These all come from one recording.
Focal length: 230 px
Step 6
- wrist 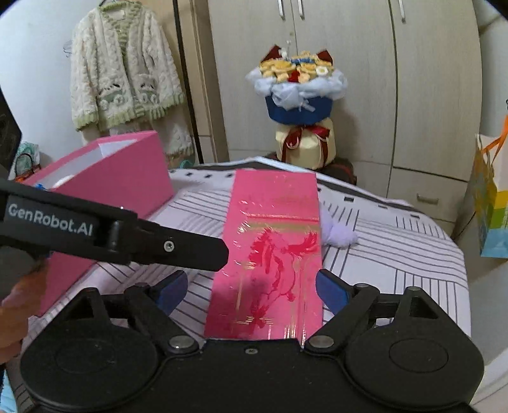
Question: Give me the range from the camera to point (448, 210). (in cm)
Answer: 71.0 cm.

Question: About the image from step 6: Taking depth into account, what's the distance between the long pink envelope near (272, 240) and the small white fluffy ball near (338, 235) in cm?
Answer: 6.9 cm.

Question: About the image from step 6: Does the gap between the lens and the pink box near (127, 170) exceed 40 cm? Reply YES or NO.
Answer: NO.

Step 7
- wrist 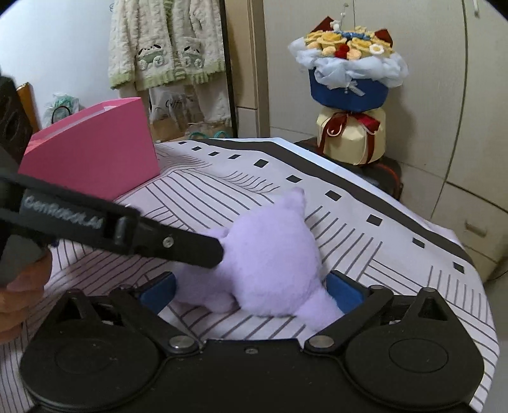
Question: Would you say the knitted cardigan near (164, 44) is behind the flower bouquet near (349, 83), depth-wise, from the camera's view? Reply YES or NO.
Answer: YES.

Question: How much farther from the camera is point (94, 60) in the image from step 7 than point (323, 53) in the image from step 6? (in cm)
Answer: 42.1 cm.

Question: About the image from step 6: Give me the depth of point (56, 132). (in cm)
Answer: 104.4 cm.

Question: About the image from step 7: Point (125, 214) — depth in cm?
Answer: 8.5 cm.

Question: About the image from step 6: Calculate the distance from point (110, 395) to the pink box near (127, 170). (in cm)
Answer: 29.8 cm.

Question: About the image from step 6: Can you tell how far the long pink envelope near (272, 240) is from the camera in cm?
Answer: 21.0 cm.

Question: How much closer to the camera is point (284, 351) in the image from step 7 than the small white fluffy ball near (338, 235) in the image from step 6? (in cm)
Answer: 17.1 cm.

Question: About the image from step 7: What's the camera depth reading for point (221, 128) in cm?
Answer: 116.7 cm.

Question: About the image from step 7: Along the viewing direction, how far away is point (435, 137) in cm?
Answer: 50.7 cm.

